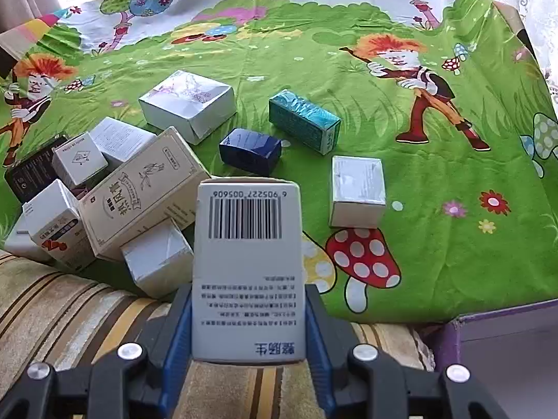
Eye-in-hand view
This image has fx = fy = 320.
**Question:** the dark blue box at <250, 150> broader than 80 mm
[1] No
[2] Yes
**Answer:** 1

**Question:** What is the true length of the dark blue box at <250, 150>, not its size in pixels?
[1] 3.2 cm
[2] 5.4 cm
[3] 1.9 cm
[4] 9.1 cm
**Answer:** 2

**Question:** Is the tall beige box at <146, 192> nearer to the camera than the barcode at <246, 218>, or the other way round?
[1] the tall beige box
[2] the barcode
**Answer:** 2

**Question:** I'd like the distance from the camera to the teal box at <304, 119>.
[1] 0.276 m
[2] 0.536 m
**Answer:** 1

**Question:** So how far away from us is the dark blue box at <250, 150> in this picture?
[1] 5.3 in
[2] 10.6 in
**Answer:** 2

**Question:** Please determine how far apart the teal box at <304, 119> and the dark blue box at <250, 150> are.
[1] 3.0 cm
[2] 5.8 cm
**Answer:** 2

